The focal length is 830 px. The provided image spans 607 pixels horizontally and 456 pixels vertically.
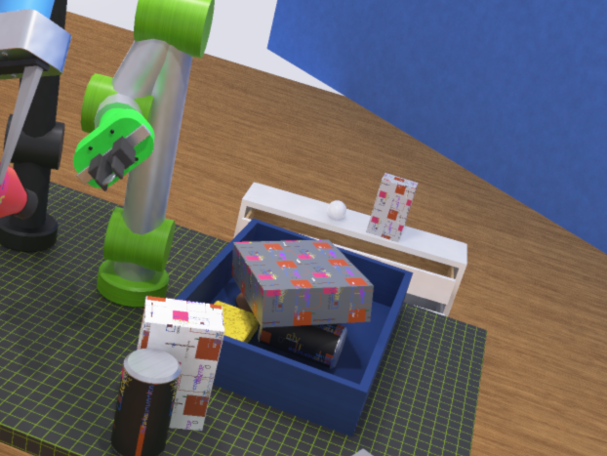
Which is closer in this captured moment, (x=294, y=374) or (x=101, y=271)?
(x=294, y=374)

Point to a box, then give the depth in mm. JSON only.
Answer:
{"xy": [301, 283], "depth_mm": 1174}

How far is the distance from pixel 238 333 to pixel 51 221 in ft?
1.327

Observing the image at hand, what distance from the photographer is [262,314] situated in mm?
1155

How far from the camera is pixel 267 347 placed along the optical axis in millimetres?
1259

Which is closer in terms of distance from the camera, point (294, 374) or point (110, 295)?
point (294, 374)

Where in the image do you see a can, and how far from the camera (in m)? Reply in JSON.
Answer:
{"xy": [144, 403], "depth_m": 0.938}

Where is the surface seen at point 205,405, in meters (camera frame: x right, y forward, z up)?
(-0.123, 1.036, -0.223)

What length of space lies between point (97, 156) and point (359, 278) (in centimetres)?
42.2

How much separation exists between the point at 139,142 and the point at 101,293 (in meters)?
0.362

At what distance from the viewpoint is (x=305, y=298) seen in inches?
45.82

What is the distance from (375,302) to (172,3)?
0.640 m

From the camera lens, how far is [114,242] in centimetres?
124.1

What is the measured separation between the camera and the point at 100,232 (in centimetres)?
146.7

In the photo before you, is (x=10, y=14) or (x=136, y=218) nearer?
(x=10, y=14)

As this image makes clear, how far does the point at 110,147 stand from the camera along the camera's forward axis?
1010 millimetres

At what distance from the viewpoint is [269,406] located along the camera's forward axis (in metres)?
1.133

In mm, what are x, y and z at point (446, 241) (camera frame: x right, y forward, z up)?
(437, 2554, -42)

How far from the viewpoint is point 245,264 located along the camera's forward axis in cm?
125.0
